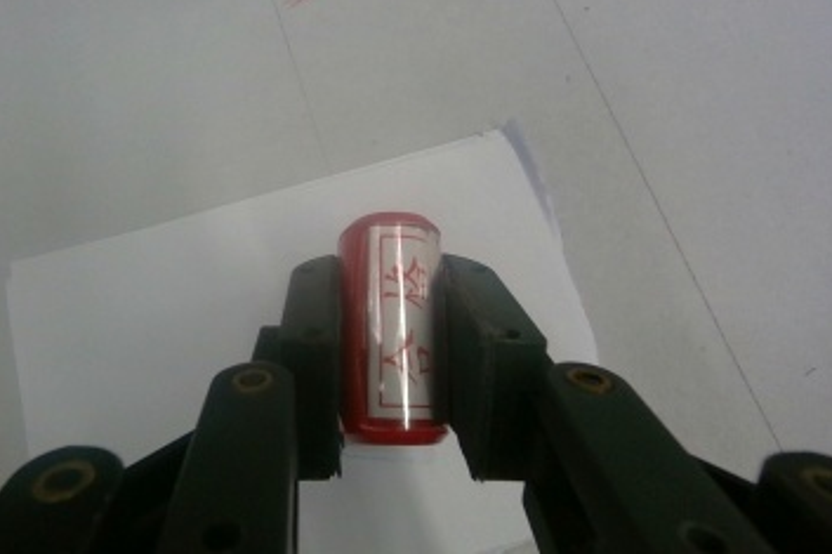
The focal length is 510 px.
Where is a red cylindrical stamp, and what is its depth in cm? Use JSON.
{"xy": [390, 248], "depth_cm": 9.4}
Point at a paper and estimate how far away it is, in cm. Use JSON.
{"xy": [144, 305], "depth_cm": 13.8}
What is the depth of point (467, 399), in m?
0.080
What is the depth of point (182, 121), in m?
0.155
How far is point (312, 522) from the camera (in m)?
0.125
